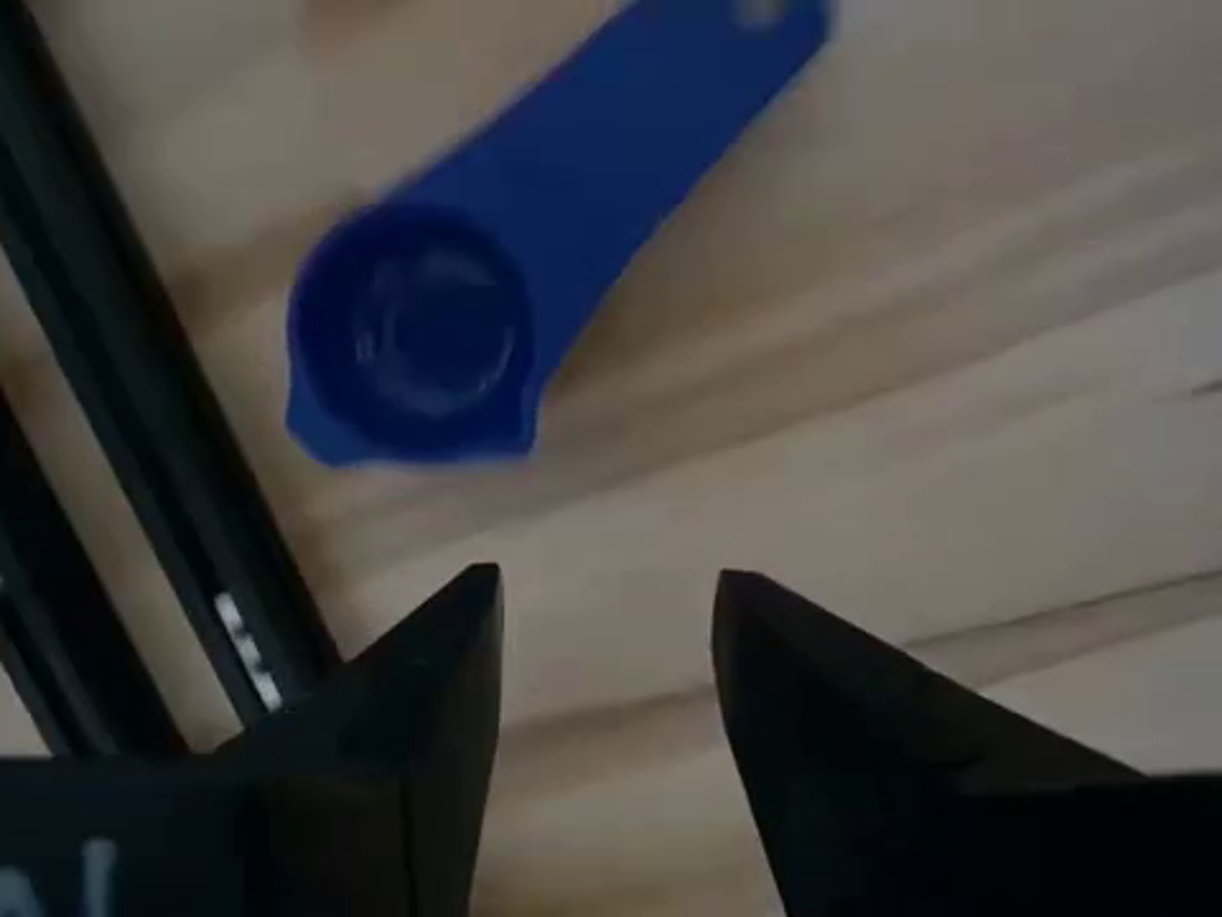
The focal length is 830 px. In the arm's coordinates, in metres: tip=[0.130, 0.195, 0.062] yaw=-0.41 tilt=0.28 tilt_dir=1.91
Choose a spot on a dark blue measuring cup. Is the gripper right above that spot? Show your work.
Dark blue measuring cup: at (451, 284)
Where the gripper would land: (657, 502)
Offset right in the image ≈ -0.041 m
Offset up in the image ≈ 0.047 m
Image right, in the arm's axes = (cos(yaw), sin(yaw)) = (cos(-0.41), sin(-0.41)) = (0.917, -0.399)
Image up, in the arm's axes = (-sin(yaw), cos(yaw)) = (0.399, 0.917)
Move = offset right * image right + offset up * image up = -0.041 * (0.917, -0.399) + 0.047 * (0.399, 0.917) = (-0.019, 0.059) m
Target = tip + move = (0.130, 0.195) + (-0.019, 0.059) = (0.111, 0.254) m
Distance to move = sqrt((-0.019)^2 + 0.059^2) = 0.062 m
Lined up (within 0.02 m)? 0.062 >= 0.02, so no
